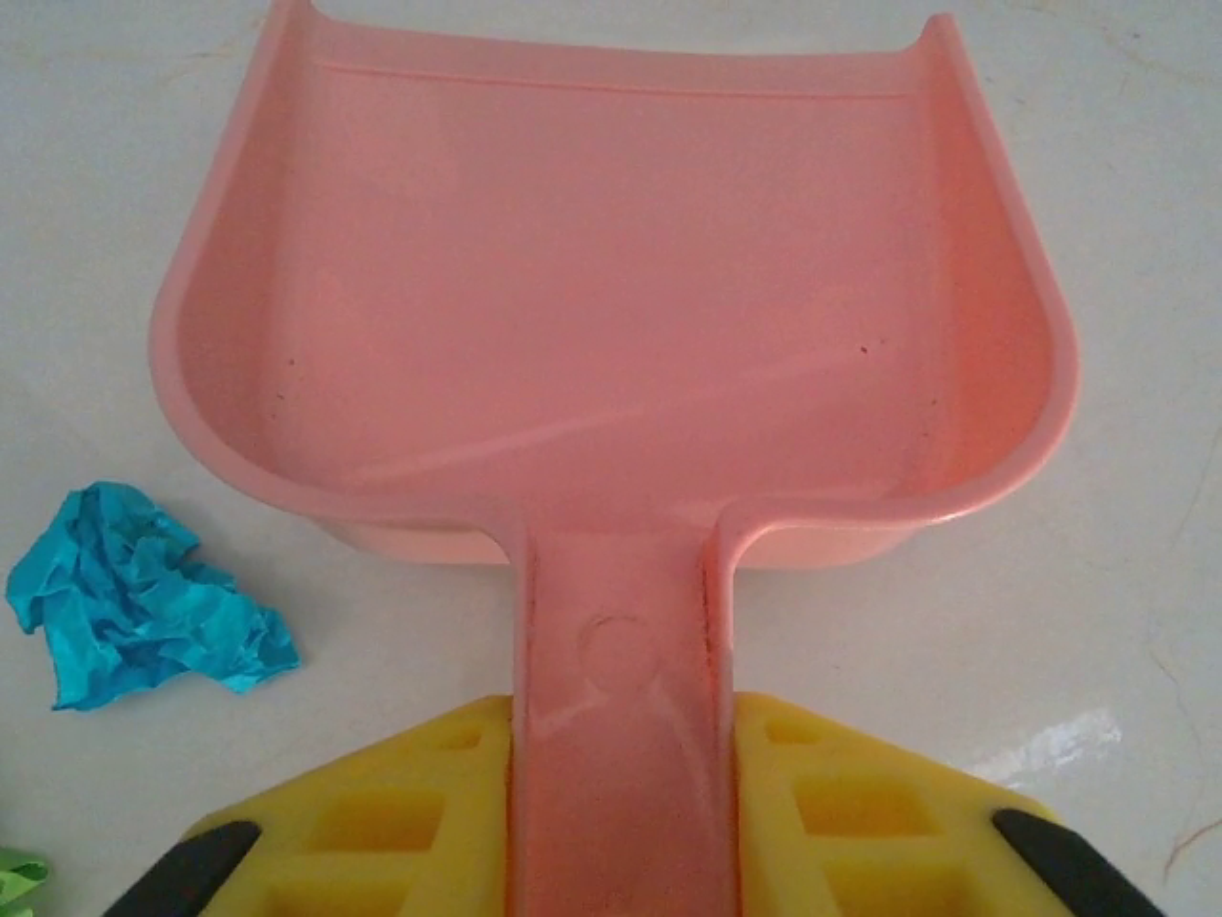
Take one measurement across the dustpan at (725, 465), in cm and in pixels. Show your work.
Real size ≈ 10.7 cm
Edges: (196, 453), (1034, 473)
Size in the image = sqrt((1034 - 196)^2 + (473 - 453)^2) = 838 px
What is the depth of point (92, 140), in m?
0.16
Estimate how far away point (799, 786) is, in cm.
7.1
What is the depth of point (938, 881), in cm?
6.1
